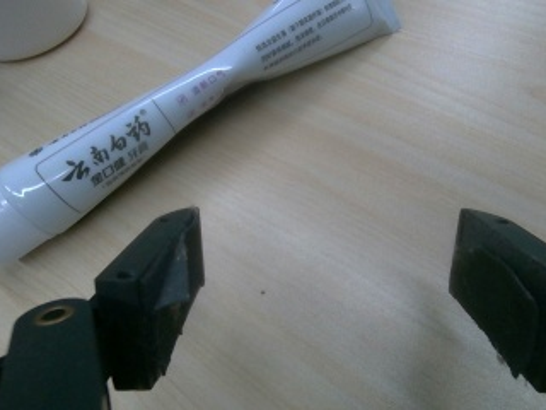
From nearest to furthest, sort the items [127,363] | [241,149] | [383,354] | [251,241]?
[127,363]
[383,354]
[251,241]
[241,149]

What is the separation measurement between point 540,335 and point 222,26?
0.198m

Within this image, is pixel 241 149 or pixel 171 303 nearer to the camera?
pixel 171 303

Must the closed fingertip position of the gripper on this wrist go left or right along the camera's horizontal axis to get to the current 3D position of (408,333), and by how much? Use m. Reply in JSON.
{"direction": "right", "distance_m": 0.028}

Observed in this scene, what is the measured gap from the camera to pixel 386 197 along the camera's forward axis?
13.9cm

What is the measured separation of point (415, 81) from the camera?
165 millimetres

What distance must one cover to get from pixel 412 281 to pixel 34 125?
182 mm

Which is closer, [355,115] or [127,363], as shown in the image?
[127,363]

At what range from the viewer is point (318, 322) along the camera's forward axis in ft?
0.394

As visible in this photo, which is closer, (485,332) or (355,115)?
(485,332)

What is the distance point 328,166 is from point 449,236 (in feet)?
0.172

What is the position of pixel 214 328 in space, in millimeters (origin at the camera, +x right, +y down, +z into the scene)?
(-19, 41, 124)

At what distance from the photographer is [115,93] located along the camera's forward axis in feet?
0.612

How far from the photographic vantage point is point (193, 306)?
0.421 ft

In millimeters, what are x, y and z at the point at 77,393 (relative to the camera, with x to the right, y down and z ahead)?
(-25, 24, 48)

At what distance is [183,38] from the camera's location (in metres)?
0.201

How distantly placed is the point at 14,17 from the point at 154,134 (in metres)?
0.119

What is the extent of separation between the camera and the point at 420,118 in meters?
0.154

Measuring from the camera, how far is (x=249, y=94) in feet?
0.569

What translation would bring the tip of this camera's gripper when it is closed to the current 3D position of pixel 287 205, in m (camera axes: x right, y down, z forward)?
(-0.009, -0.006, 0.031)

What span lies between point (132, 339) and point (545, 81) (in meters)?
0.186

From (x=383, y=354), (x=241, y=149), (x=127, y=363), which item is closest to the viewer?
(x=127, y=363)

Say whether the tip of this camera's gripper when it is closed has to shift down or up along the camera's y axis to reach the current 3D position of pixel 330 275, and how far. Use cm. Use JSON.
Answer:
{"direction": "down", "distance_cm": 1.8}

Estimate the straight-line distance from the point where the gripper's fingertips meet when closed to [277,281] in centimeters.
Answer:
2.9

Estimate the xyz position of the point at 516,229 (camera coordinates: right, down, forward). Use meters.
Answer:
(0.052, 0.005, 0.075)

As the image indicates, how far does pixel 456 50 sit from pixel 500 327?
144mm

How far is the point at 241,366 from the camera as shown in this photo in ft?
0.384
